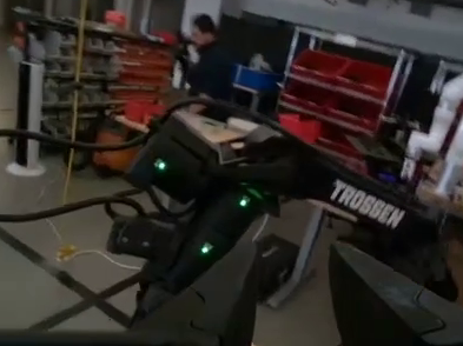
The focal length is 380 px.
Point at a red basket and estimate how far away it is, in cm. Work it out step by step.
Pixel: (317, 64)
Edge pixels: (296, 60), (341, 71)
Span in the image = √((341 - 296)² + (71 - 60)²) = 46 px
Actual span ≈ 51.2 cm
Distance from the camera = focal length · actual span / span in the image = 380 · 51.2 / 46 = 423.0 cm
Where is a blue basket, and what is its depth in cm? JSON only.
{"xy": [257, 80], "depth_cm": 446.4}
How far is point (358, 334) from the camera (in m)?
0.09
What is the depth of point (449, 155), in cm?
189.9
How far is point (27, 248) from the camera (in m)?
2.33
